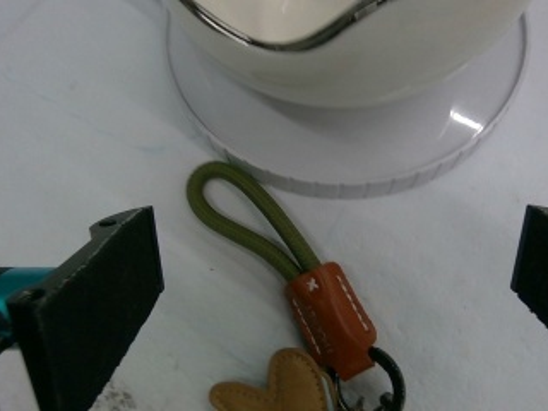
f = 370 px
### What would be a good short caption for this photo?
Robot gripper above a tabletop scene

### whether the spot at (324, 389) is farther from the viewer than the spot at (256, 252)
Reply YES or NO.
NO

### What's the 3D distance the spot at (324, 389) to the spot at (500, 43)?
Approx. 6.5 inches

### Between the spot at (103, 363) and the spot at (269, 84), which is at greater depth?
The spot at (269, 84)

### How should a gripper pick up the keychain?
Close the jaws gently around its cord loop and lift slowly, keeping clear of the dish nearby.

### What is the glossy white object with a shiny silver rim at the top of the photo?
A bowl or similar dish

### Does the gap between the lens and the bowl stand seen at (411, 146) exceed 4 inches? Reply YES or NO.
YES

